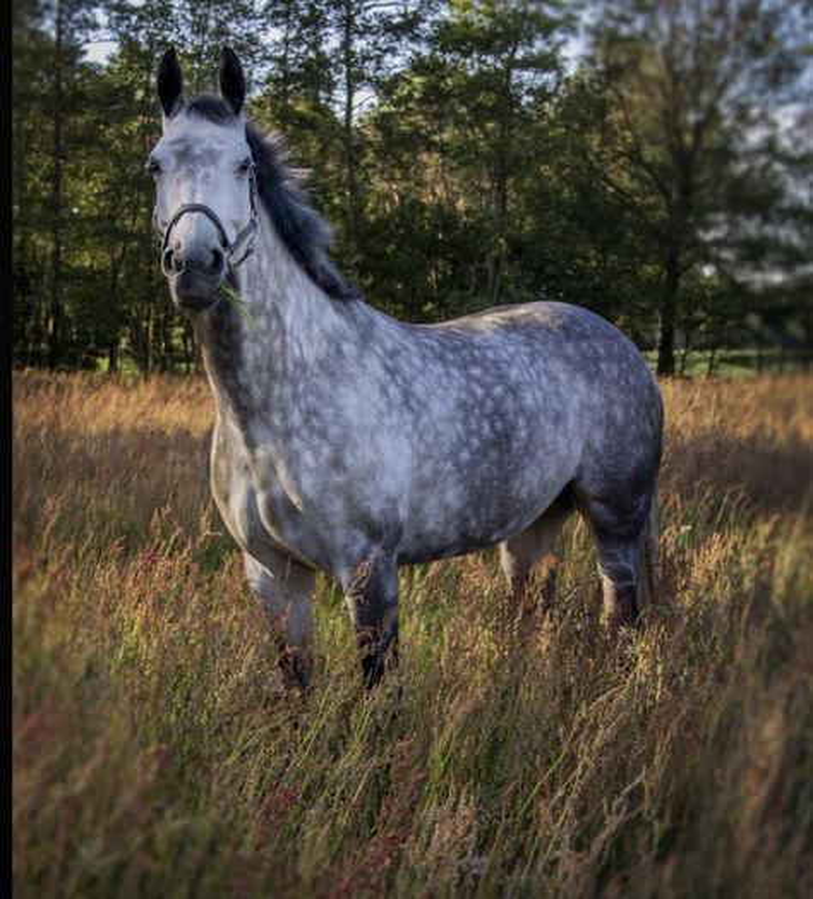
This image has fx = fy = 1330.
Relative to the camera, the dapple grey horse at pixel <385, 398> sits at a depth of 449 cm.
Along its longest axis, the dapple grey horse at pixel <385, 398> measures 222 cm.
